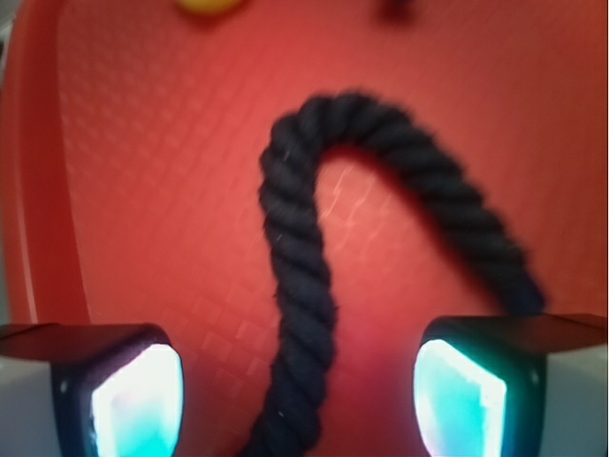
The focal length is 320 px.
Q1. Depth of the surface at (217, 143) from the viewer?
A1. About 4.6 inches from the camera.

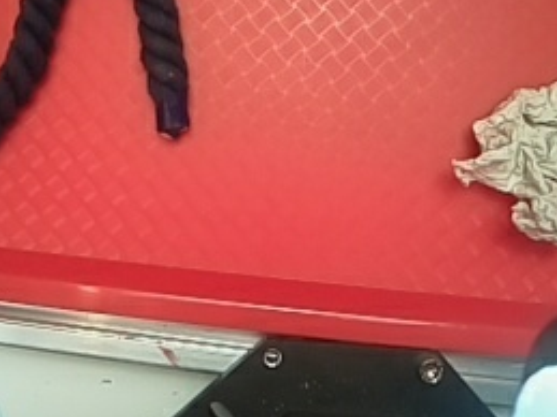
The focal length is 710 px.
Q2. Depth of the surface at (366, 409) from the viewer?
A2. About 11.0 inches from the camera.

